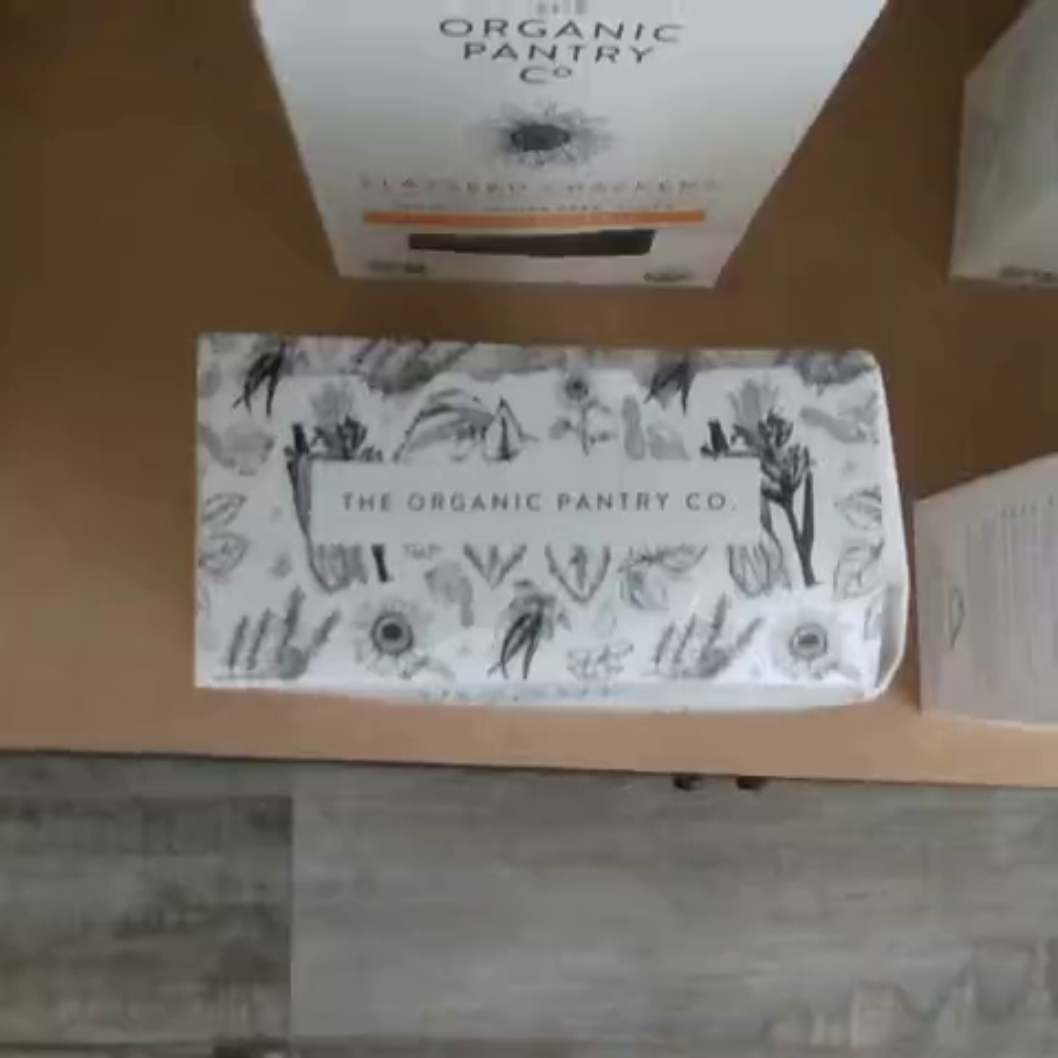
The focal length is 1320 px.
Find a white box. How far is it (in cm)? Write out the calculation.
Position in the image: (497, 142)
Endpoints: (298, 143), (799, 143)
Size in the image = 799 − 298 = 501 px
Real size ≈ 11.6 cm
Depth = focal length × real size / size in the image = 1320 × 11.6 / 501 = 30.6 cm
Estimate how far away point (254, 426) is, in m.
0.24
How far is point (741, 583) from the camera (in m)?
0.23
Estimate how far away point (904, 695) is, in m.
0.41
